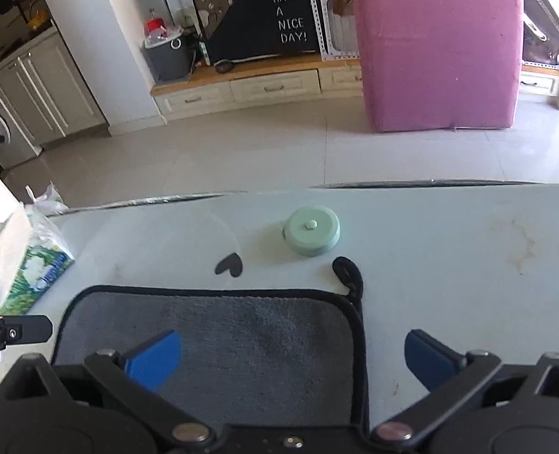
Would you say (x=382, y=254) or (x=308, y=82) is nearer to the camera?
(x=382, y=254)

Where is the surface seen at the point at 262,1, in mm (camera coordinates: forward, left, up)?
(1451, 98, 1113)

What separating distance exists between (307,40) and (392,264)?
162.9cm

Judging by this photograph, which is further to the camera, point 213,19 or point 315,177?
point 213,19

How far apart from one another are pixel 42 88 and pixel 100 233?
7.428 ft

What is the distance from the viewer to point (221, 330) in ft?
0.881

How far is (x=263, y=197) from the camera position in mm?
363

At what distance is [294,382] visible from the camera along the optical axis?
226 mm

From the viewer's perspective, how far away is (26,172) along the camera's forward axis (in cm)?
228.0

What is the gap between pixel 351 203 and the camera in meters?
0.333

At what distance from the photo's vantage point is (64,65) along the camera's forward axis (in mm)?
1726

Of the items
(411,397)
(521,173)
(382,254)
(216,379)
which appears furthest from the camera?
(521,173)

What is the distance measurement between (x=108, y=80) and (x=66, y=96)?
42.4 cm

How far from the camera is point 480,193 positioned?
307mm

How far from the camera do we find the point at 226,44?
5.507 ft

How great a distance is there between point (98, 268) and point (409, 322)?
32.4cm

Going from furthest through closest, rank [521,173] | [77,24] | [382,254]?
[77,24] > [521,173] > [382,254]

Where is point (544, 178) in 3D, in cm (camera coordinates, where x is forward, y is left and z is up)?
(118.1, -114.9, 23.1)

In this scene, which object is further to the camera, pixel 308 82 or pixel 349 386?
pixel 308 82

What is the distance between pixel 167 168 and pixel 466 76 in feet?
4.942

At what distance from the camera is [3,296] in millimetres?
294

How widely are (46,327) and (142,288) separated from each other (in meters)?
0.126

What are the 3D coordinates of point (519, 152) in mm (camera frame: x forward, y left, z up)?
(1300, -1100, 363)
